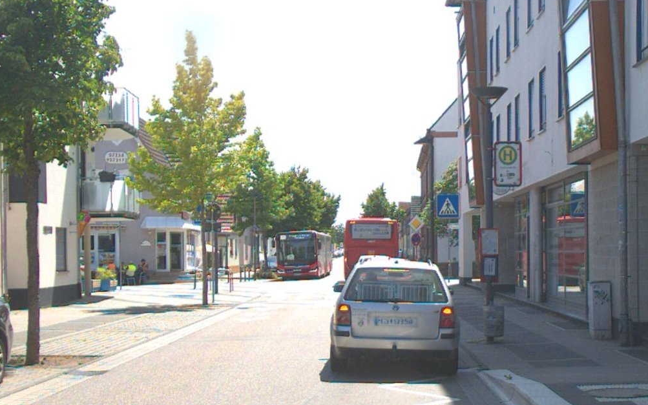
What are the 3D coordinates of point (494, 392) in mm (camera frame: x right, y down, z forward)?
(1946, 2064, 11725)

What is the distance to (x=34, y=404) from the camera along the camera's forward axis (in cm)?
1139

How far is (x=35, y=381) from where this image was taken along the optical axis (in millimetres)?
13292

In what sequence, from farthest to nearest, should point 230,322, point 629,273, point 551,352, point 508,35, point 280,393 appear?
point 508,35 → point 230,322 → point 629,273 → point 551,352 → point 280,393

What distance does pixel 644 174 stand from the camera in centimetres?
1686

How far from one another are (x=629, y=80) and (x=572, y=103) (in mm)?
2755

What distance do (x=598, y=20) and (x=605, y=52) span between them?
0.53 metres

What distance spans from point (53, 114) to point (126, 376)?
512 cm

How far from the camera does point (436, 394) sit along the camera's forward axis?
11513 millimetres

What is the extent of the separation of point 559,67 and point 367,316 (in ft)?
40.4

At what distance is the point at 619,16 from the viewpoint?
1713 cm

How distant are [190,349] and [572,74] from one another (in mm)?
8669

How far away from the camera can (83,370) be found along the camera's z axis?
14.8 meters

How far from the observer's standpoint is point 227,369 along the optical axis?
1420 centimetres

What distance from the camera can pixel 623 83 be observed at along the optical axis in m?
17.0

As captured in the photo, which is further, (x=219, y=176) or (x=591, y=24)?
(x=219, y=176)

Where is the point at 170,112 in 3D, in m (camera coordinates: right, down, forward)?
(-4.92, -2.76, 34.14)

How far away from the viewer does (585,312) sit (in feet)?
74.1

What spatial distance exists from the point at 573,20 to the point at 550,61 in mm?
5575

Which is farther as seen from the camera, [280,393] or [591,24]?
[591,24]

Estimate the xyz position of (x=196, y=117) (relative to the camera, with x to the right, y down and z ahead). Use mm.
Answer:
(-4123, -2608, 34272)

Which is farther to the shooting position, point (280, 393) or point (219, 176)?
point (219, 176)

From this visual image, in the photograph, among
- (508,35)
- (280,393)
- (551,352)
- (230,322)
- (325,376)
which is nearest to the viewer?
(280,393)
